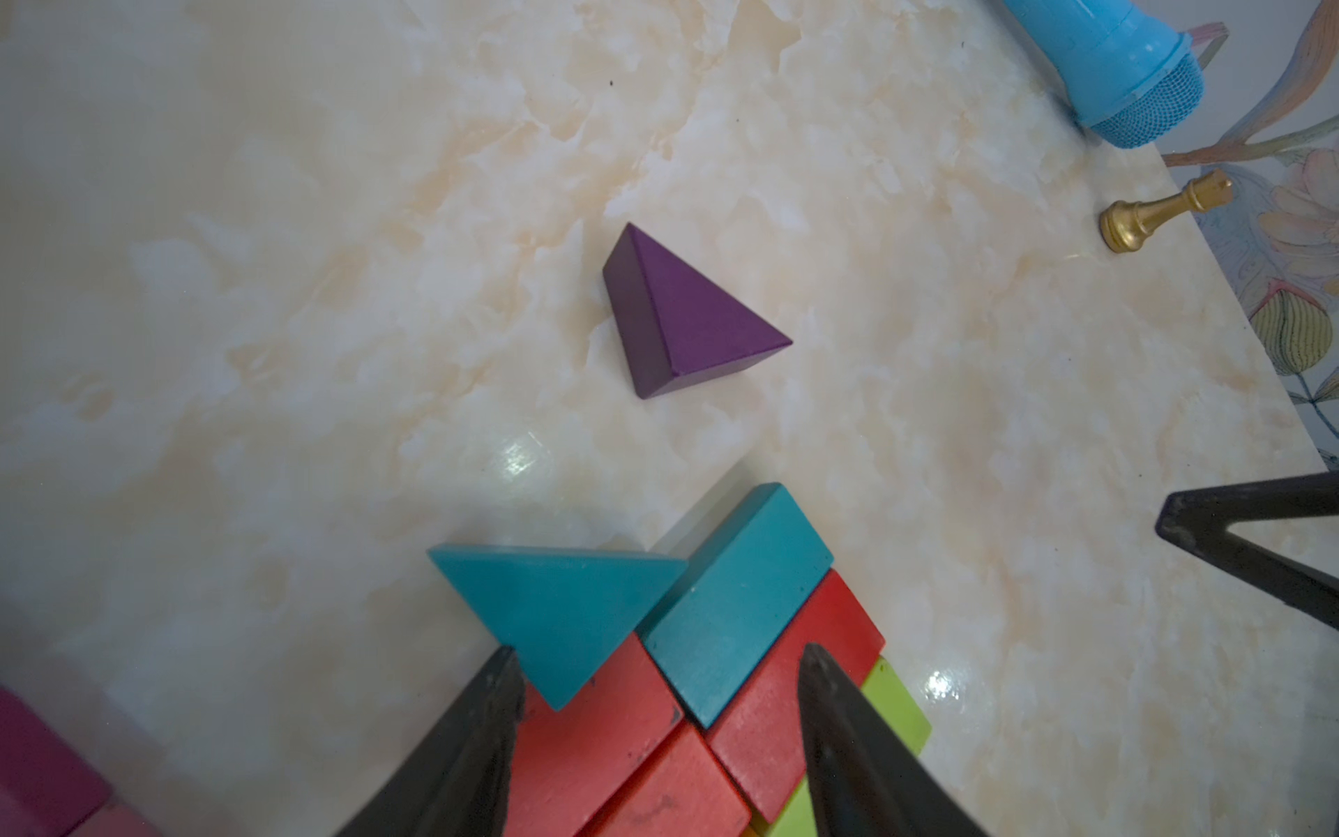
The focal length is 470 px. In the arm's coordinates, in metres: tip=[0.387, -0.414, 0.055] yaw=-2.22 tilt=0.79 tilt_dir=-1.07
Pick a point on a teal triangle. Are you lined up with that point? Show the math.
Teal triangle: at (558, 617)
Going straight down, the gripper lands at: (624, 644)
Error right in the picture: about -0.020 m
Error up in the picture: about 0.010 m
Picture right, in the arm's axes = (cos(yaw), sin(yaw)) = (cos(-2.22), sin(-2.22)) = (-0.605, -0.797)
Picture up, in the arm's axes = (-sin(yaw), cos(yaw)) = (0.797, -0.605)
Move = error right * picture right + error up * picture up = -0.020 * (-0.605, -0.797) + 0.010 * (0.797, -0.605) = (0.020, 0.010) m
Goal = tip + move = (0.387, -0.414) + (0.020, 0.010) = (0.407, -0.404) m
Length of the move = sqrt(0.020^2 + 0.010^2) = 0.022 m
Lined up (within 0.02 m)? 0.022 >= 0.02, so no
